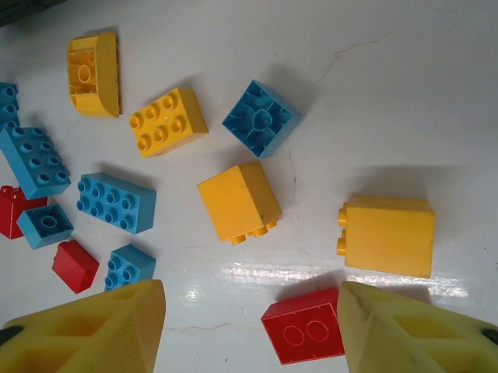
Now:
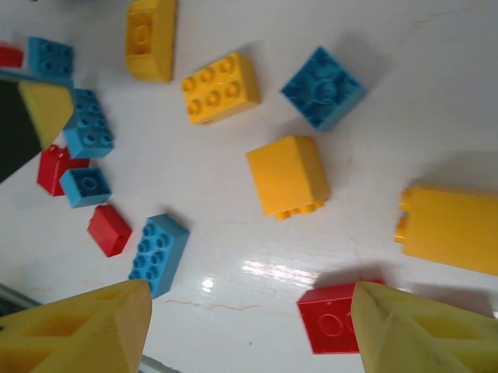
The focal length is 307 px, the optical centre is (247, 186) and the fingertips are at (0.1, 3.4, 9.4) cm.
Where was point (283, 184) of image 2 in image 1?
[233, 211]
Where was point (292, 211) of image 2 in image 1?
[246, 235]
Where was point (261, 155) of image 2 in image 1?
[211, 186]
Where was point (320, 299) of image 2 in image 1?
[283, 313]
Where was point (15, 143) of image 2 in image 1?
out of view
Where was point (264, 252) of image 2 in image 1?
[228, 273]
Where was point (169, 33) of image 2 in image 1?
[111, 69]
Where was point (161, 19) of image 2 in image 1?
[101, 58]
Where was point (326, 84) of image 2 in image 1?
[264, 113]
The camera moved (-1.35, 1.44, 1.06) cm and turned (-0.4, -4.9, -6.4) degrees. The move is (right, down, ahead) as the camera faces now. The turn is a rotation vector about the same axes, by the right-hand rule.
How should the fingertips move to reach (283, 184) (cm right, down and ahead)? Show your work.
Same point in image 1: (233, 211)
Lens distortion: small
Without the rotation = (233, 211) rotated by (0.4, 4.9, 6.4) degrees = (257, 209)
Parallax in x = 257 − 283 = -26 px
Pixels from centre = 257 − 247 = 10 px
Depth = (focal length × move right − pixels from centre × move ahead) / parallax = (307 × (-1.35) − 10 × 1.06) / (-26) = (-414.45 − 10.6) / (-26) = -425.05 / (-26) = 16.3 cm
Right of the camera = (x − centre x) × depth / focal length = (283 − 247) × 16.3 / 307 = 1.9 cm
Down from the camera = (y − centre y) × depth / focal length = (184 − 186) × 16.3 / 307 = -0.1 cm
Offset = (right, down, depth) − fingertips = (1.9, -0.1, 16.3) − (0.1, 3.4, 9.4) = (1.8, -3.5, 6.9) cm
Between the fingers? no
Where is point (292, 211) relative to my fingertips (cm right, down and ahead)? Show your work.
Same point in image 1: (246, 235)
Lens distortion: small
Without the rotation = (246, 235) rotated by (0.4, 4.9, 6.4) degrees = (267, 234)
Parallax in x = 267 − 292 = -25 px
Pixels from centre = 267 − 247 = 20 px
Depth = (focal length × move right − pixels from centre × move ahead) / parallax = (307 × (-1.35) − 20 × 1.06) / (-25) = (-414.45 − 21.2) / (-25) = -435.65 / (-25) = 17.4 cm
Right of the camera = (x − centre x) × depth / focal length = (292 − 247) × 17.4 / 307 = 2.6 cm
Down from the camera = (y − centre y) × depth / focal length = (211 − 186) × 17.4 / 307 = 1.4 cm
Offset = (right, down, depth) − fingertips = (2.6, 1.4, 17.4) − (0.1, 3.4, 9.4) = (2.5, -2.0, 8.0) cm
Between the fingers? no
